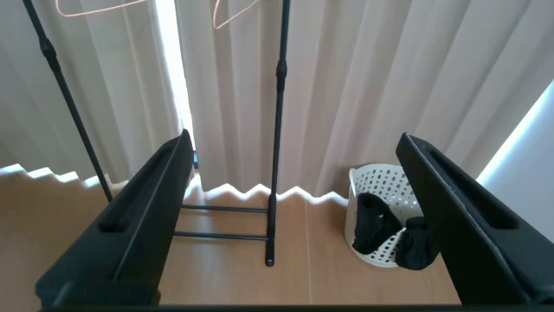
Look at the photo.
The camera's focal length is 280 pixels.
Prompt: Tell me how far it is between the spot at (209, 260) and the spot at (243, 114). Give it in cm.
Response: 66.3 cm

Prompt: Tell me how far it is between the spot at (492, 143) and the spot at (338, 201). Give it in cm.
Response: 76.0 cm

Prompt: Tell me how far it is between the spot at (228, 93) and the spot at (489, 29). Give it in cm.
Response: 95.5 cm

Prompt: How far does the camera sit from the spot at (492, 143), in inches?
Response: 49.2 in

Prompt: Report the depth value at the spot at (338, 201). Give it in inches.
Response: 61.3 in

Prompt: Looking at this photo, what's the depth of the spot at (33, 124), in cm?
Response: 129.9 cm

